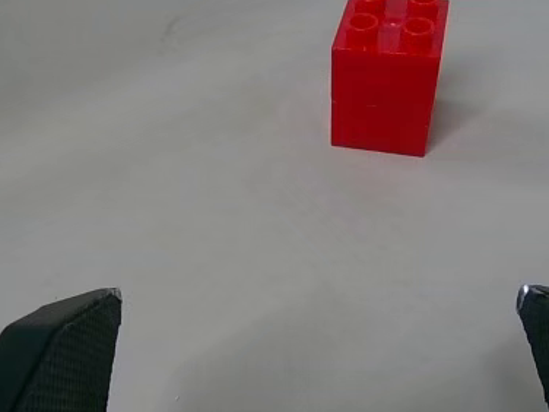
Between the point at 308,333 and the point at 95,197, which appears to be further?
the point at 95,197

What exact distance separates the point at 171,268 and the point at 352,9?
93mm

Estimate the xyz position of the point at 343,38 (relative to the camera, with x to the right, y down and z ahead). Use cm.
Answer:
(2.0, -4.7, 16.7)

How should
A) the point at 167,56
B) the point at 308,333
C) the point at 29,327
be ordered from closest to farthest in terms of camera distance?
the point at 29,327, the point at 308,333, the point at 167,56

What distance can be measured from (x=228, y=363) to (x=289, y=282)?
1.07 inches

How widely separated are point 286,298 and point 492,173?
0.074 meters

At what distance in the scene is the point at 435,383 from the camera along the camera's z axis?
0.125 metres

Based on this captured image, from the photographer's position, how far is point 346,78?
170mm

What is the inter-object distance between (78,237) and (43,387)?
10.2 cm

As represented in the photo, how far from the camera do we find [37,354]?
0.069 m

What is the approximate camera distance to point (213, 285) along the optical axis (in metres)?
0.150

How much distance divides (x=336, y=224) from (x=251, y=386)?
5.4 cm

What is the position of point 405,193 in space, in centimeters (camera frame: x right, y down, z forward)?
(3.8, -0.3, 16.9)

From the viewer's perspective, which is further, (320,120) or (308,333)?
(320,120)

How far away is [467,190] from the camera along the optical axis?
0.167 metres

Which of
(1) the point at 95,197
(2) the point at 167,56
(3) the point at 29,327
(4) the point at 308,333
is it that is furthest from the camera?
(2) the point at 167,56

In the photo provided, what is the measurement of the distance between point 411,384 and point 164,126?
118 mm

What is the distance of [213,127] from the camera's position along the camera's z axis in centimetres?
19.5

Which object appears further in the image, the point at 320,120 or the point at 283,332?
the point at 320,120

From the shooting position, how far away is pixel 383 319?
13.9 centimetres

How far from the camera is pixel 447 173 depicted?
17.3 centimetres

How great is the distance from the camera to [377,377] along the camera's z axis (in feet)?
0.420

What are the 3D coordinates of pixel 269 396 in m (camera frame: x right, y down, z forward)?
(-0.001, 0.042, 0.127)
